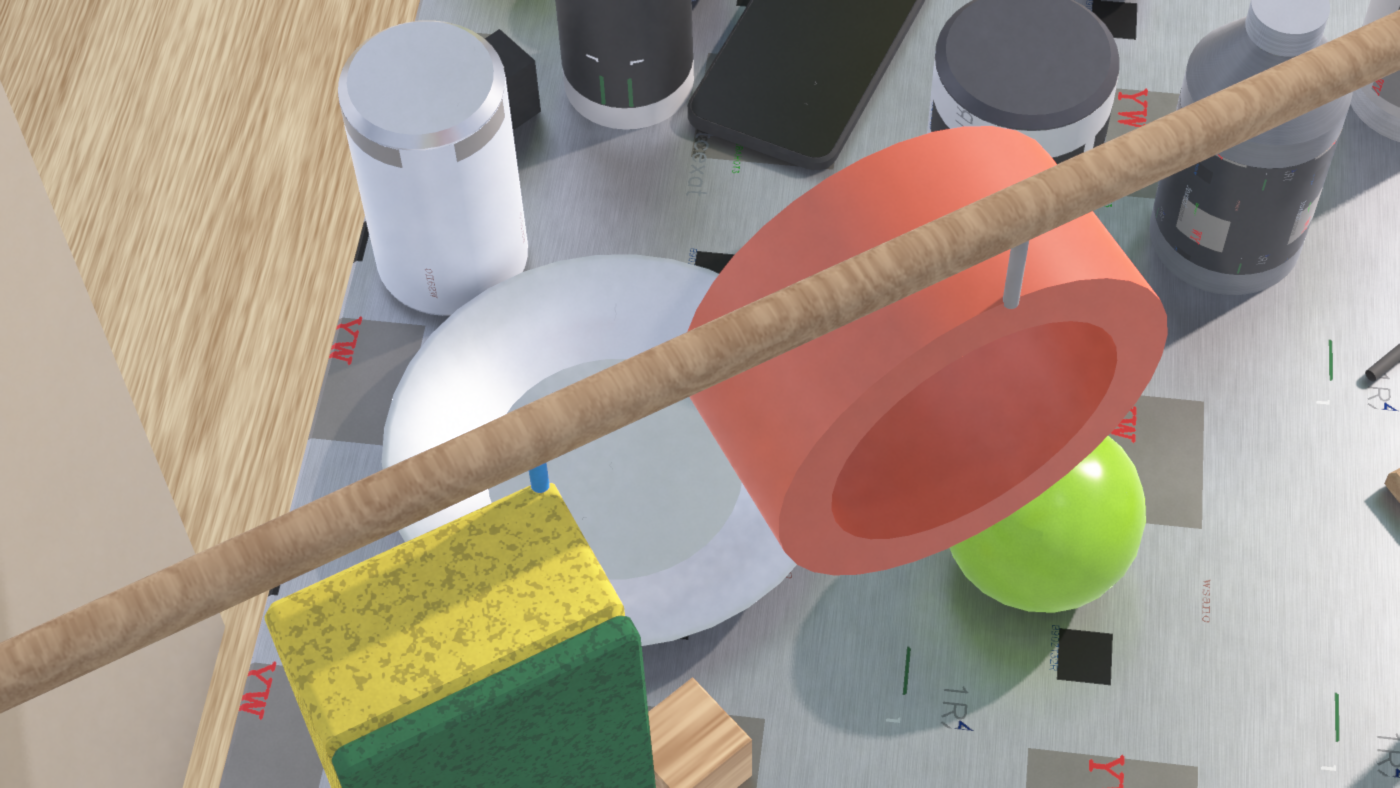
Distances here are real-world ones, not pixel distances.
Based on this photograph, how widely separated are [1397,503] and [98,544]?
3.131 ft

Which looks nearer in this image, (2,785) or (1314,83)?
(1314,83)

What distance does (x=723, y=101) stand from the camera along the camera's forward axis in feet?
3.50

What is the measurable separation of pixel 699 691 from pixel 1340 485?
0.28 meters

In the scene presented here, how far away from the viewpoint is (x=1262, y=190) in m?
0.95

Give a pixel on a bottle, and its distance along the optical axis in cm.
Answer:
[1258,181], 94.7 cm

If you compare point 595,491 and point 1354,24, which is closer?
point 595,491

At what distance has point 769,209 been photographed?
104.3cm

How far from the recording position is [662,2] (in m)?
1.01

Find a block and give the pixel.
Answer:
(697,742)

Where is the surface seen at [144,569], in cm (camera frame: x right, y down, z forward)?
(-40.4, 12.8, 171.5)

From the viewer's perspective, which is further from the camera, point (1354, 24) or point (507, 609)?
point (1354, 24)

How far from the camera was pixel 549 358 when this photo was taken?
0.99 metres

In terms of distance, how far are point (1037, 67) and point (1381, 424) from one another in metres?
0.21

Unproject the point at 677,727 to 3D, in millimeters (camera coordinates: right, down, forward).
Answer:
(-8, 123, 872)

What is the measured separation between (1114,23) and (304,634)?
2.417 feet

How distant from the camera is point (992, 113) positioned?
3.054 feet

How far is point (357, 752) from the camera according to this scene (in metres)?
0.43

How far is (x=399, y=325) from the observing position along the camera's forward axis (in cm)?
101.3
